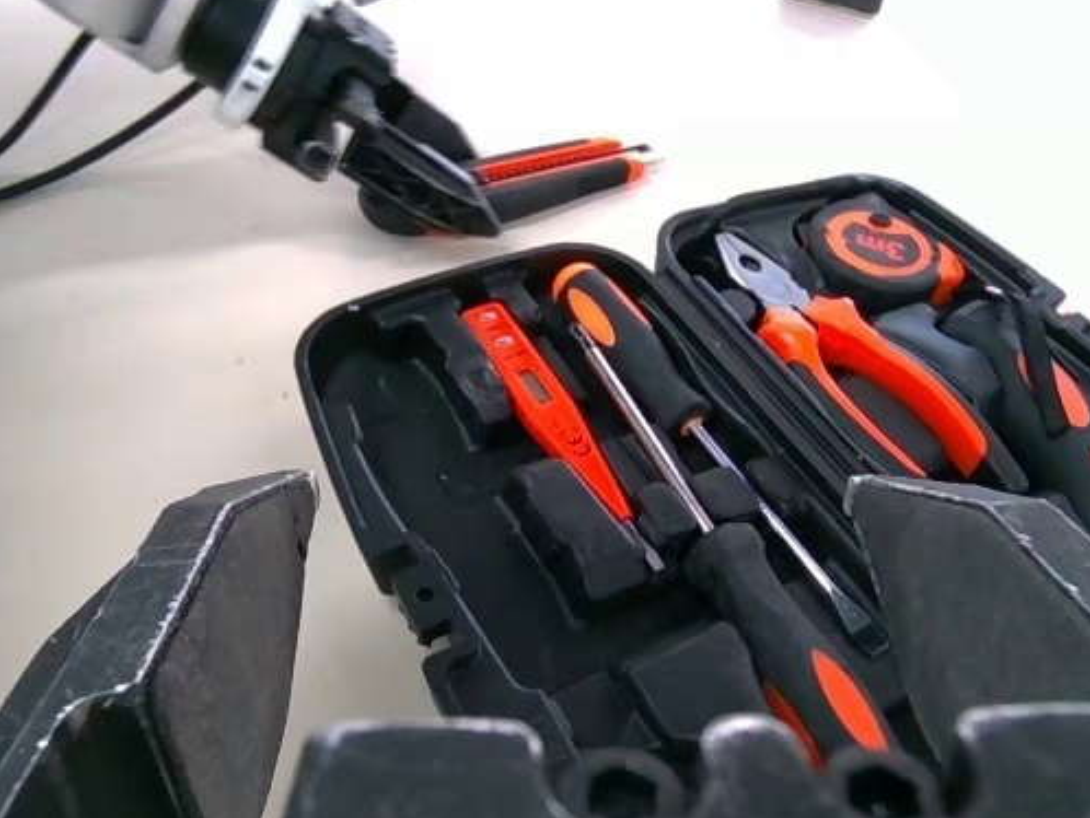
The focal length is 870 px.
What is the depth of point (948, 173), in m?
0.43
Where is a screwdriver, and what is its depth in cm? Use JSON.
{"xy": [585, 287], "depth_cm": 31.8}
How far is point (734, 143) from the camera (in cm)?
42.4
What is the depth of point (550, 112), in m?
0.42
